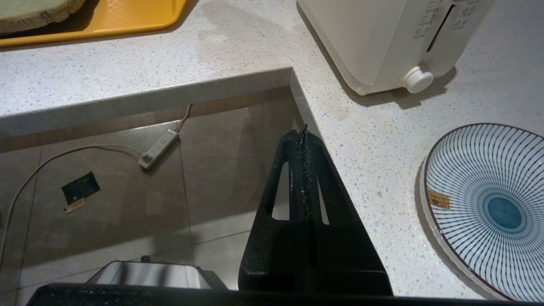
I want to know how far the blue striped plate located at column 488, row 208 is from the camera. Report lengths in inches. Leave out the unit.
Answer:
10.8
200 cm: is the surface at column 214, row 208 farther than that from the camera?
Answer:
Nope
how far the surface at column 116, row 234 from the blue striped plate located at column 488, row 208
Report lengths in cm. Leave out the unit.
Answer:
119.1
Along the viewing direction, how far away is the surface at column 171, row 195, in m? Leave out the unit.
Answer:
1.166
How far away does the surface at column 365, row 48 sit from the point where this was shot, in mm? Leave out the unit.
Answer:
276
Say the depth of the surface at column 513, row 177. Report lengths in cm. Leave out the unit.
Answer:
28.8
